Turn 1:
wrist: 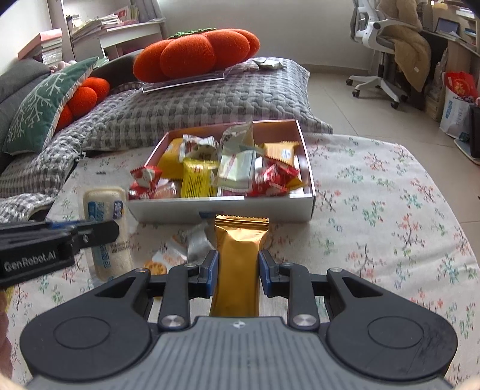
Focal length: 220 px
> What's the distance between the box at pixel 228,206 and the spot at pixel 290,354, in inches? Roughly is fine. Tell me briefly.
Best guess: 9 inches.
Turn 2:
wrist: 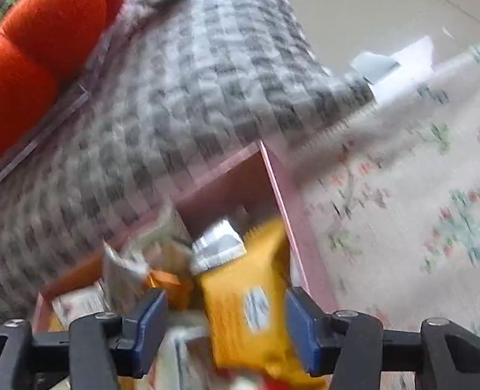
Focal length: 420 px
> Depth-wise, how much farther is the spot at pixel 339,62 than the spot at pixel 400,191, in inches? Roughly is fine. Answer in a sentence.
That's about 26 inches.
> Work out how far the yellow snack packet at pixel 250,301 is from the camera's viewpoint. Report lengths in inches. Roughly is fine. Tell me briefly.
8 inches or so.
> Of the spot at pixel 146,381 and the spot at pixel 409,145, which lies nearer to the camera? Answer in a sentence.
The spot at pixel 146,381 is closer.
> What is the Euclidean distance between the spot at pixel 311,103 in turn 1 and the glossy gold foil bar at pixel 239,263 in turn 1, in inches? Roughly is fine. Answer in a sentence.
I get 58 inches.
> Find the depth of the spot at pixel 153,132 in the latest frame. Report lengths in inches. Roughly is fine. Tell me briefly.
Roughly 13 inches from the viewpoint.
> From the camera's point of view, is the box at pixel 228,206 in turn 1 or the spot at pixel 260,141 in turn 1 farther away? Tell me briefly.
Looks like the spot at pixel 260,141 in turn 1.
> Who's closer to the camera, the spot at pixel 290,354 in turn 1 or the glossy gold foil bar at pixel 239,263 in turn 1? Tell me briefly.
Looks like the spot at pixel 290,354 in turn 1.
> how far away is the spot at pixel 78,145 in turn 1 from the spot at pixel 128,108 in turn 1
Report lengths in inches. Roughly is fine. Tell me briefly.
Somewhere around 7 inches.
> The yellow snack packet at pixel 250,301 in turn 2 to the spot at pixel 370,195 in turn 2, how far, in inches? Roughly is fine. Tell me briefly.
About 4 inches, straight-line.
